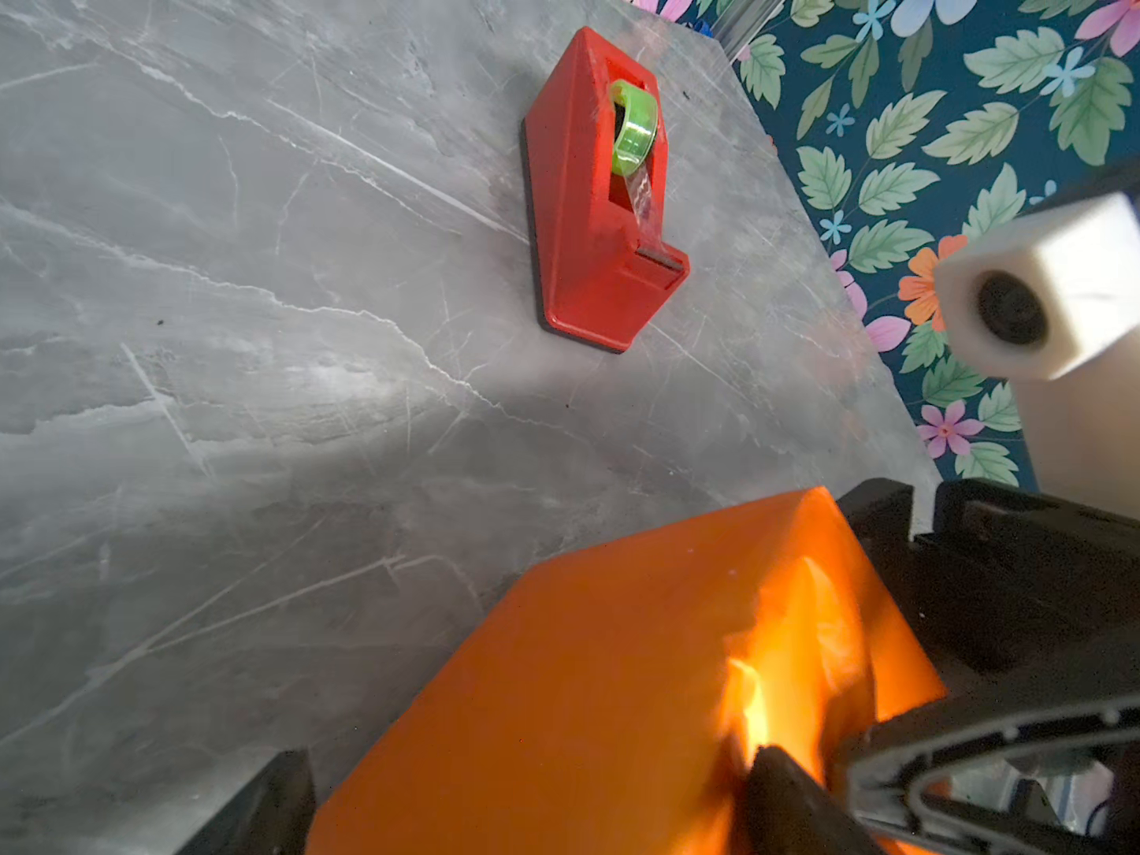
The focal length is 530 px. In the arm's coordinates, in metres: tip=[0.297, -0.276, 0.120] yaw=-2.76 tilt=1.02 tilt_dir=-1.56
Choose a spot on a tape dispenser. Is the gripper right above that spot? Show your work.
Tape dispenser: pixel (592, 214)
Going straight down, the gripper lands at: (360, 770)
Gap right in the picture ≈ 0.074 m
Gap up in the picture ≈ 0.240 m
Picture right, in the arm's axes = (cos(yaw), sin(yaw)) = (cos(-2.76), sin(-2.76)) = (-0.928, -0.372)
Picture up, in the arm's axes = (-sin(yaw), cos(yaw)) = (0.372, -0.928)
Move = gap right × picture right + gap up × picture up = 0.074 × (-0.928, -0.372) + 0.240 × (0.372, -0.928) = (0.021, -0.250) m
Target = tip + move = (0.297, -0.276) + (0.021, -0.250) = (0.318, -0.526) m
Distance to move = √(0.021² + (-0.250)²) = 0.251 m
Lined up (within 0.02 m)? 0.251 ≥ 0.02, so no
